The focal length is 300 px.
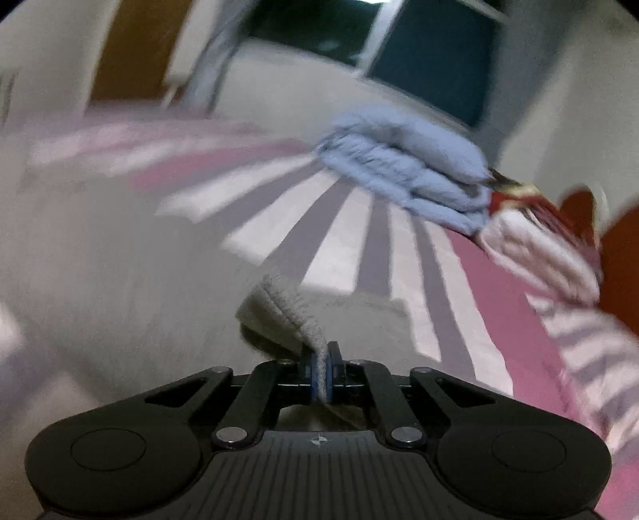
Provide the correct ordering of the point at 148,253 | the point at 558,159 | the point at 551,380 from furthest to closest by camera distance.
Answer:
the point at 558,159 > the point at 551,380 > the point at 148,253

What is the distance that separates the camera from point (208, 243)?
9.45 inches

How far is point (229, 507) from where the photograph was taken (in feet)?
0.12

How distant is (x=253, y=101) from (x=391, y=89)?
80.4cm

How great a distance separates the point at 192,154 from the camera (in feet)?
1.43

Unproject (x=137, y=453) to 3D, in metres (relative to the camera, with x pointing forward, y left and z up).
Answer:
(0.043, 0.036, -0.035)

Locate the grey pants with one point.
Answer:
(288, 308)

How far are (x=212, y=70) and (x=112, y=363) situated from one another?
182.9 centimetres

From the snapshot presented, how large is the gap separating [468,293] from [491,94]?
61.19 inches

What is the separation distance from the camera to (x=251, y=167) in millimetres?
480

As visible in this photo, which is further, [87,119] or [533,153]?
[533,153]

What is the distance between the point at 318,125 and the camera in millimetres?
1537

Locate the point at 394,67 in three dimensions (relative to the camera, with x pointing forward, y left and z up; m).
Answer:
(1.366, -0.434, 1.210)

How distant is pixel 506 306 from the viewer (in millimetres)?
431

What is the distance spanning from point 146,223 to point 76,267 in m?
0.09

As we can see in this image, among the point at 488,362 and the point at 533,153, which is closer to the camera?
the point at 488,362

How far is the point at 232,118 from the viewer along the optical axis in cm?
103.5

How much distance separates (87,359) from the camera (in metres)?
0.11
